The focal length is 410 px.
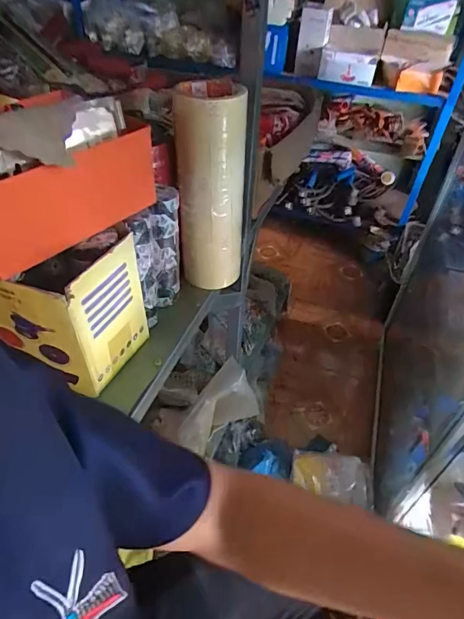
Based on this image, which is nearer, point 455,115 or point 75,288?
point 75,288

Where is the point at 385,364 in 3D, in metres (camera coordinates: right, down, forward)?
(0.701, 0.250, 1.891)

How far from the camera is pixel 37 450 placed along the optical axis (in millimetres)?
224

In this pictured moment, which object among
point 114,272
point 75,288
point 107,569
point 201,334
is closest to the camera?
point 107,569

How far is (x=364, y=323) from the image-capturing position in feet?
6.422

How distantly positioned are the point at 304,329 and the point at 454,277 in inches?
26.28

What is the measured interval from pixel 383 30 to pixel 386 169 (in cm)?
61.7

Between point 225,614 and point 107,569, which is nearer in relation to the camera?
point 107,569

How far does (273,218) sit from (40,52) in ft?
4.423

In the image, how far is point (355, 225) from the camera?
6.316ft

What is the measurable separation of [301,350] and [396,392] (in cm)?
50.4

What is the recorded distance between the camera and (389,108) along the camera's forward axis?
1775 mm

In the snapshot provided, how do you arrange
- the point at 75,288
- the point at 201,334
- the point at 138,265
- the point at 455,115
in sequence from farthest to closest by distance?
1. the point at 455,115
2. the point at 201,334
3. the point at 138,265
4. the point at 75,288

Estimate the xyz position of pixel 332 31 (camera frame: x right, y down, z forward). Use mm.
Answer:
(448, -1244, 1854)

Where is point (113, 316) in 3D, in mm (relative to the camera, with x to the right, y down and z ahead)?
(-142, 8, 498)

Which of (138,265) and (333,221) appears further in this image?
(333,221)

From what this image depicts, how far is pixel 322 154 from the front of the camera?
2.059 m

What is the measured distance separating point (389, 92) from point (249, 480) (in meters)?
1.794

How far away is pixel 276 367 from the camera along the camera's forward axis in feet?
5.020

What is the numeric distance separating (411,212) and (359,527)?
184.7 cm

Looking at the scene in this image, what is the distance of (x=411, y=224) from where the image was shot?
179.9cm

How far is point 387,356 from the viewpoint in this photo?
1868 mm

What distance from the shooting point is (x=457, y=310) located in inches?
47.51
